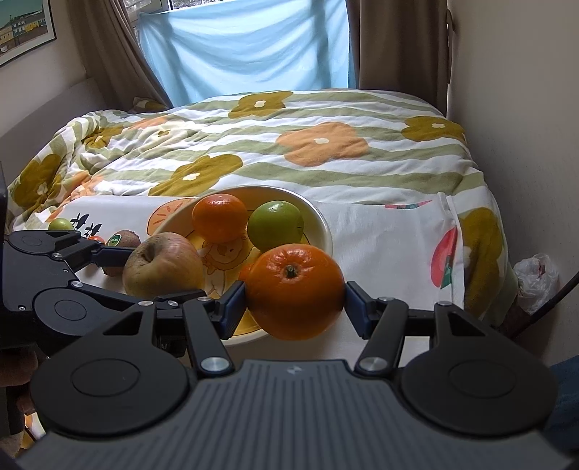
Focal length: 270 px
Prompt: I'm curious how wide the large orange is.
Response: 4.9 cm

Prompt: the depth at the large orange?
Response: 11.8 cm

